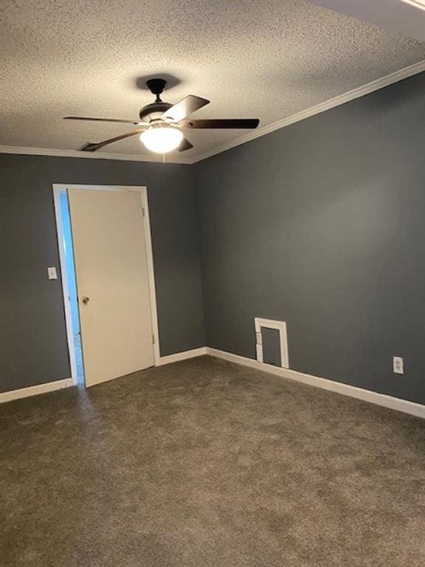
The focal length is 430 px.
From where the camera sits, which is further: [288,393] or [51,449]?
[288,393]

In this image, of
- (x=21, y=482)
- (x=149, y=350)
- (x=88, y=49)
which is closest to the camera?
(x=88, y=49)

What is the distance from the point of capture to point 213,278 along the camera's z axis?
4918 mm

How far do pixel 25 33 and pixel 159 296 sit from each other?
3149mm

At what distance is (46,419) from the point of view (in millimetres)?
3488

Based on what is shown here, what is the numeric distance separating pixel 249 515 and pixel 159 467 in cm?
72

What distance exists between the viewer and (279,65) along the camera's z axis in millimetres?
2551

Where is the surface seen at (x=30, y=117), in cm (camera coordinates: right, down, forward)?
(-134, -122, 318)

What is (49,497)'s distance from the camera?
2404mm

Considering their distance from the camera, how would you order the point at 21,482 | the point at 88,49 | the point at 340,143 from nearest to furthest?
1. the point at 88,49
2. the point at 21,482
3. the point at 340,143

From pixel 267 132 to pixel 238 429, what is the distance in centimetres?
258

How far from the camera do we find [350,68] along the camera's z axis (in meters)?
2.69

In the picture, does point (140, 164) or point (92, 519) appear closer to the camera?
point (92, 519)

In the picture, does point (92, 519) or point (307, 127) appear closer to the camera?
point (92, 519)

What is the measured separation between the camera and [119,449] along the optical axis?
292 cm

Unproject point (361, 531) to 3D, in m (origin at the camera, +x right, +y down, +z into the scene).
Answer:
(0.68, 1.12, 1.96)

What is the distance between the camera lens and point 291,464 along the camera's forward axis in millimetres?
2570

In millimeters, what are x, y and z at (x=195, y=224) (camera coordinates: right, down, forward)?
(-203, -695, 5055)

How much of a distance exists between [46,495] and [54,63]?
7.78ft

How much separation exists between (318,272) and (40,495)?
2572 mm

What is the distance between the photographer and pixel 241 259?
14.7 ft

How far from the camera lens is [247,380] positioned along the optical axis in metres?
4.10

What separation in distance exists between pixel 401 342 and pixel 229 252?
6.79 ft
